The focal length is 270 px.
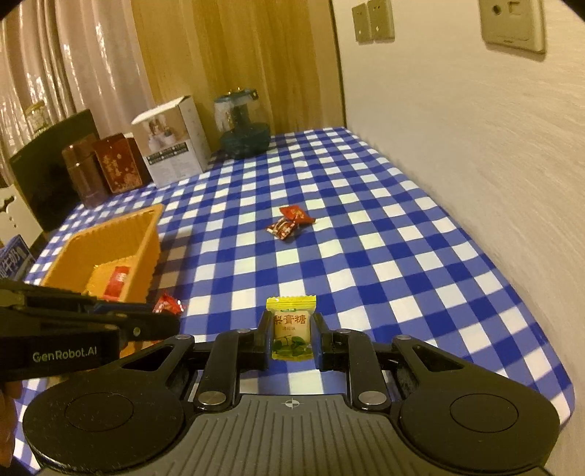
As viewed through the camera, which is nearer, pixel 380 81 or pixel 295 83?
pixel 380 81

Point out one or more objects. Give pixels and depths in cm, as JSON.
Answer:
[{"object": "yellow wrapped candy", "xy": [293, 330], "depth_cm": 13.9}]

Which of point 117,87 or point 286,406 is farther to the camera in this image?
point 117,87

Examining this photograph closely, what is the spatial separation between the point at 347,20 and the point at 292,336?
67.5cm

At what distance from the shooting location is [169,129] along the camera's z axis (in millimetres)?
525

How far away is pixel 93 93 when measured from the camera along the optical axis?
1.10 m

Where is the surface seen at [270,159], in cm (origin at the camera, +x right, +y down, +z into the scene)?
(-5.0, -21.6, 60.2)

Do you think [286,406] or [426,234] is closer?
[286,406]

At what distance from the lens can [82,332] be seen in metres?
0.09

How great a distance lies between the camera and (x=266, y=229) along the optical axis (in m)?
0.39

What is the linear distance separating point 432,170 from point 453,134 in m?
0.08

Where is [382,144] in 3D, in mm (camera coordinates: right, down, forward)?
(194, -232, 531)

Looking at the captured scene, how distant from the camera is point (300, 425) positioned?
49mm

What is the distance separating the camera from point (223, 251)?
1.218 ft

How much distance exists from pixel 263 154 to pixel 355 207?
13.05 inches

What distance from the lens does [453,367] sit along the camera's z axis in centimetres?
6.6

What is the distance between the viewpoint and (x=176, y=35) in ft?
1.57

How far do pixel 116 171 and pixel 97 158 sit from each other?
0.07 meters
